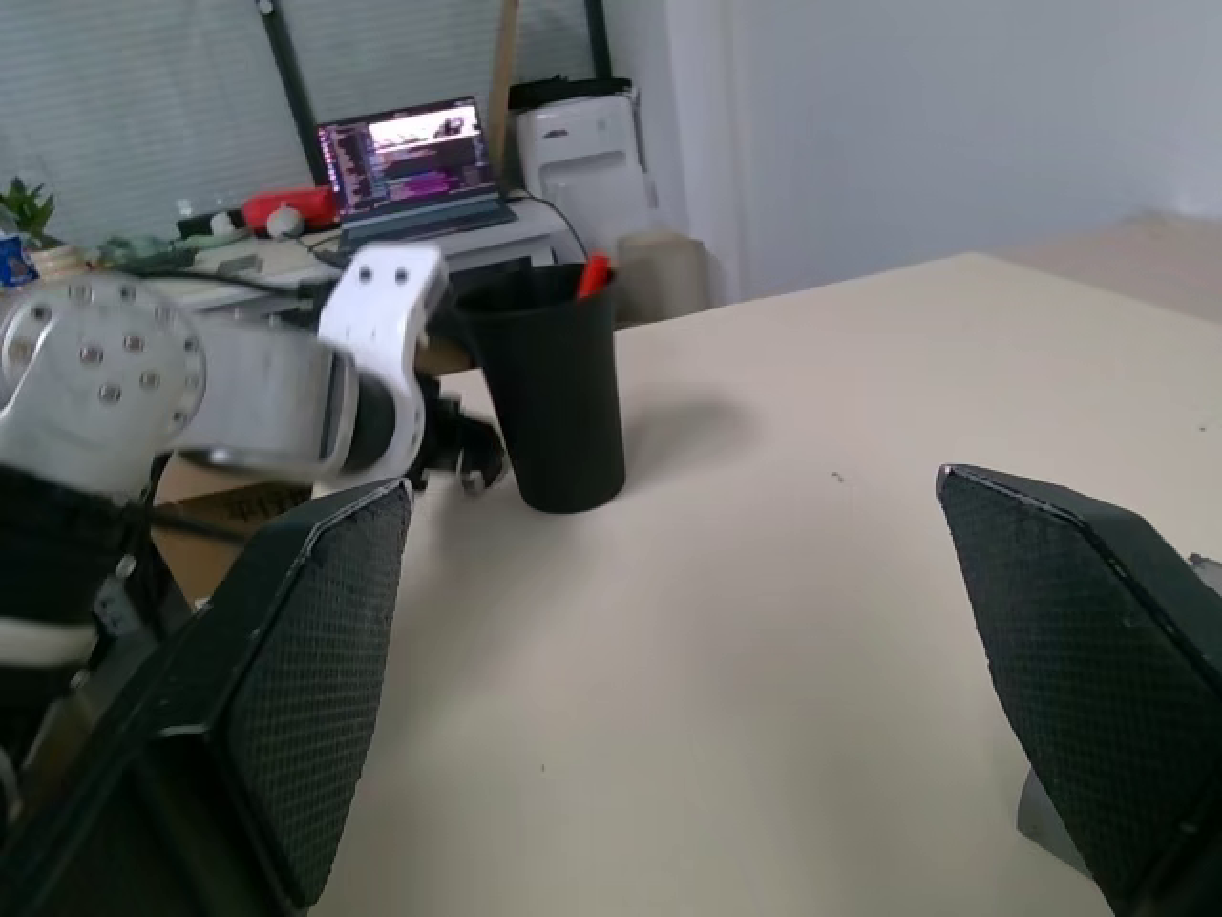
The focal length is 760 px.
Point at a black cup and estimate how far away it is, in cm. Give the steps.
Pixel: (575, 409)
Edge pixels: (490, 394), (616, 386)
Span in the image = √((616 − 490)² + (394 − 386)²) = 126 px
Physical span ≈ 6.3 cm
Depth = focal length × physical span ÷ span in the image = 760 × 6.3 ÷ 126 = 38.0 cm
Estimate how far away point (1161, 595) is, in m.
0.065
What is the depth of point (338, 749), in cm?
7.4
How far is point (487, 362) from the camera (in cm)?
36.8
